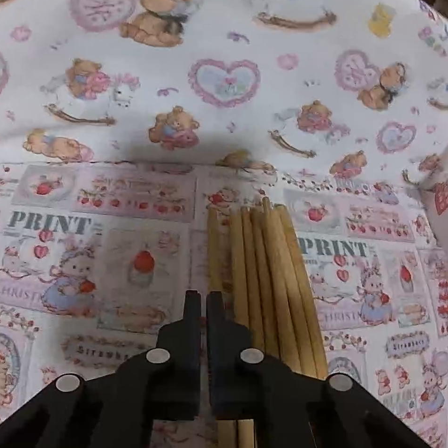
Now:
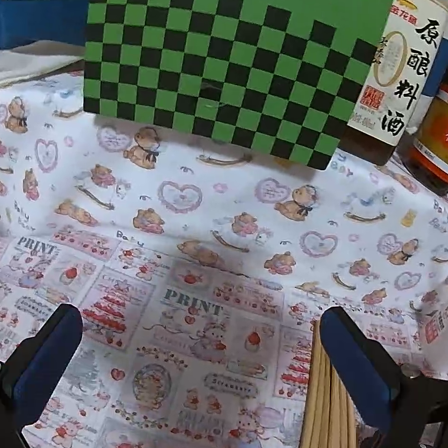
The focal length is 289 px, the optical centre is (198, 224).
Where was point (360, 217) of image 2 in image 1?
[287, 22]
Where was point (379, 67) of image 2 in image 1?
out of view
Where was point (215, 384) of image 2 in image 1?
[82, 354]
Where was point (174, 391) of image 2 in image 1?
[25, 373]
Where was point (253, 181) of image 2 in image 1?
[62, 2]
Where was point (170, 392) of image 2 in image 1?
[21, 376]
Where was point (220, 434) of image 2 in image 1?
hidden
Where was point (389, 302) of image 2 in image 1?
[372, 173]
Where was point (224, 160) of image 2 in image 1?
out of view
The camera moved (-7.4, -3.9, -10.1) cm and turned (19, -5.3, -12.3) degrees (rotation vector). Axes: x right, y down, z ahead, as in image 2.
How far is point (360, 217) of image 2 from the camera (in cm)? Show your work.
Same point in image 1: (287, 22)
Lens distortion: too large to triangulate
Estimated depth ≈ 22.5 cm
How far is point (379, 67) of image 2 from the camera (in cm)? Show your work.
Same point in image 1: out of view, so can't triangulate
Estimated depth ≈ 16.7 cm
